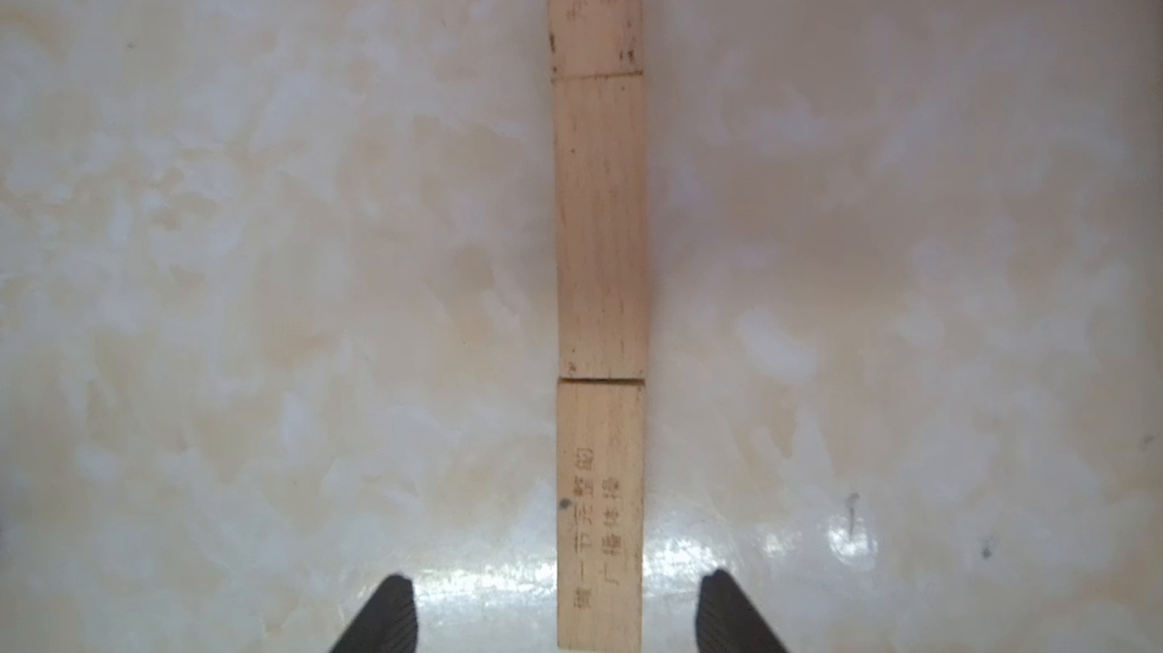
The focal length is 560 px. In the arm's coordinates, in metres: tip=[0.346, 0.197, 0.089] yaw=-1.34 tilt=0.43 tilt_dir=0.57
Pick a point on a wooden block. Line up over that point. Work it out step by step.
Wooden block: at (599, 407)
Where the gripper would land: (582, 469)
Error right in the image ≈ 0.004 m
Error up in the image ≈ 0.017 m
Image right, in the arm's axes = (cos(yaw), sin(yaw)) = (cos(-1.34), sin(-1.34)) = (0.229, -0.973)
Image up, in the arm's axes = (-sin(yaw), cos(yaw)) = (0.973, 0.229)
Move = error right * image right + error up * image up = 0.004 * (0.229, -0.973) + 0.017 * (0.973, 0.229) = (0.017, 0.000) m
New position = tip + move = (0.346, 0.197) + (0.017, 0.000) = (0.363, 0.197) m
Distance to move = sqrt(0.017^2 + 0.000^2) = 0.017 m
Lined up before moving (within 0.02 m)? 0.017 < 0.02, so yes
